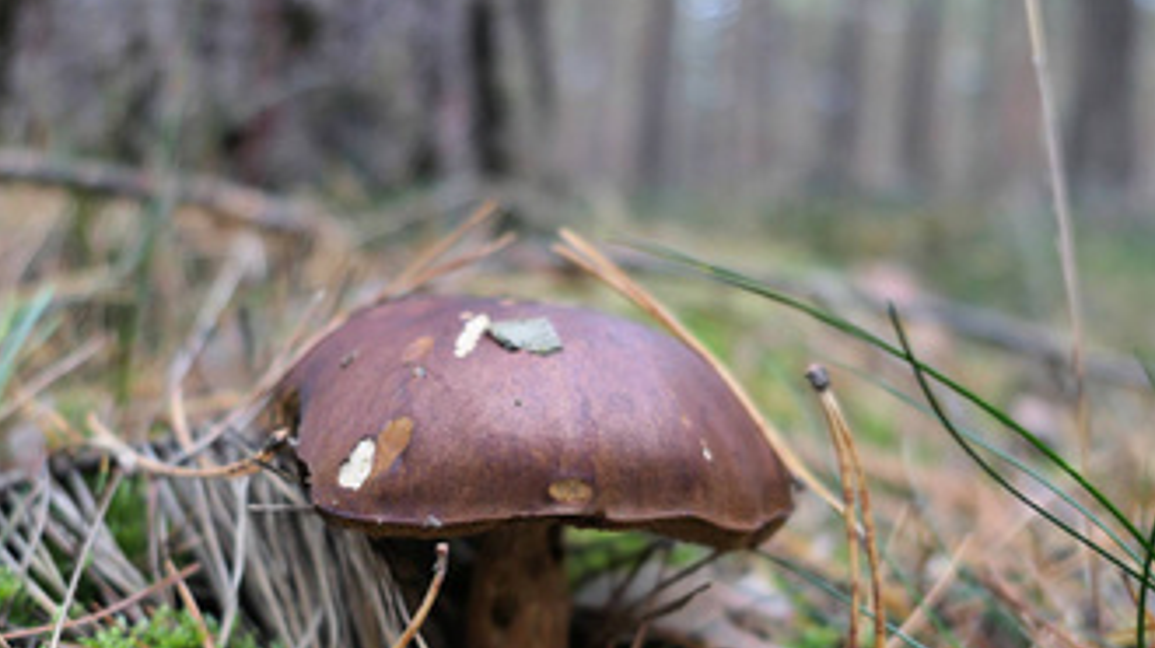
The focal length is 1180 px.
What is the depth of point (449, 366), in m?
0.182
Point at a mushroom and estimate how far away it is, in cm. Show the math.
Pixel: (523, 453)
Opposite edges: (285, 411), (792, 502)
Size in the image = sqrt((792 - 285)**2 + (502 - 411)**2) = 515 px
Physical size ~ 7.8 cm
Depth = focal length * physical size / size in the image = 1180 * 7.8 / 515 = 17.9 cm
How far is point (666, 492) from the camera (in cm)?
17.5
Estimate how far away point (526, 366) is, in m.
0.181
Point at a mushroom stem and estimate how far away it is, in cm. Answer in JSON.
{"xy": [519, 614], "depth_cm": 20.7}
